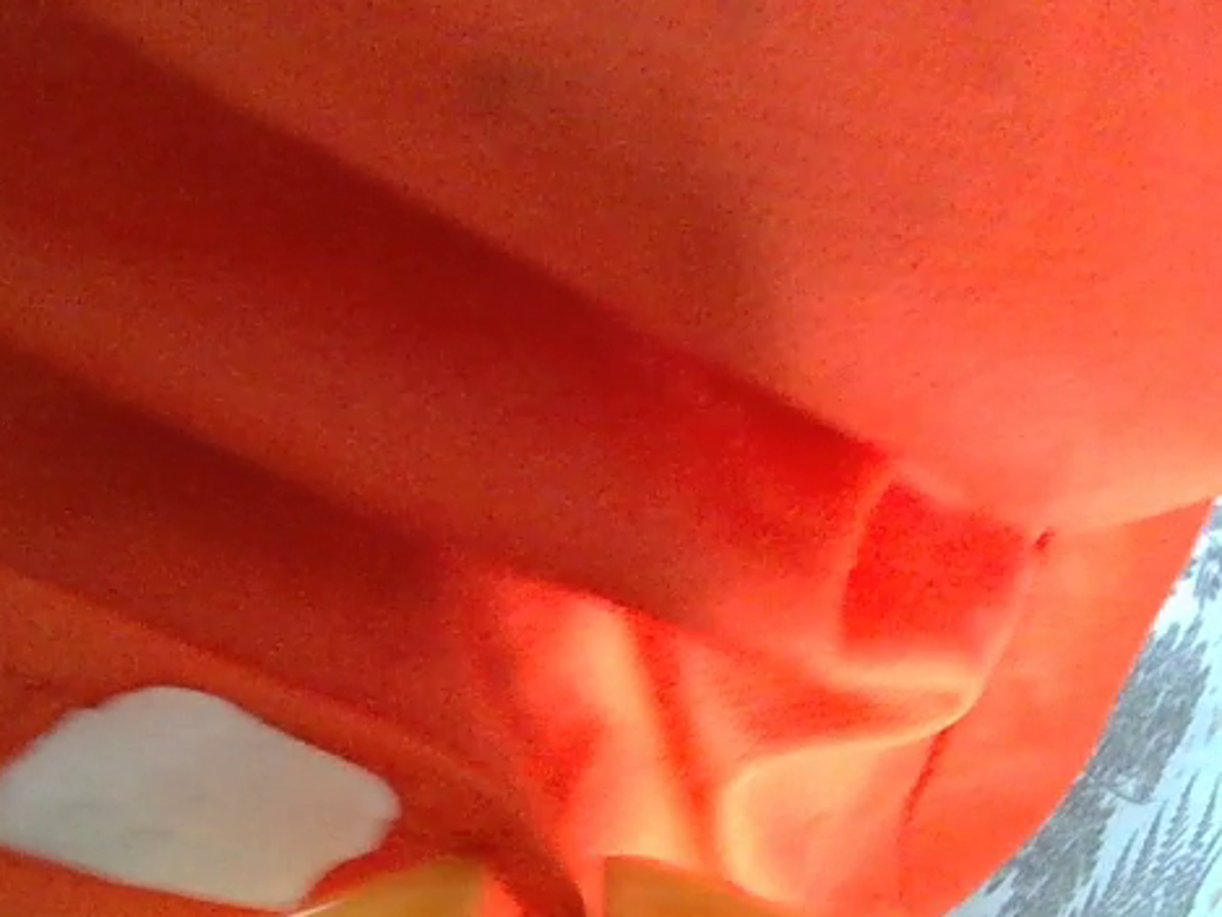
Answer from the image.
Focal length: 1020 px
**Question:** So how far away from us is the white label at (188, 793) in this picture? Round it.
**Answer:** 0.10 m.

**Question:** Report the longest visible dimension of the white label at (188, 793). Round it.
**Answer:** 0.04 m.

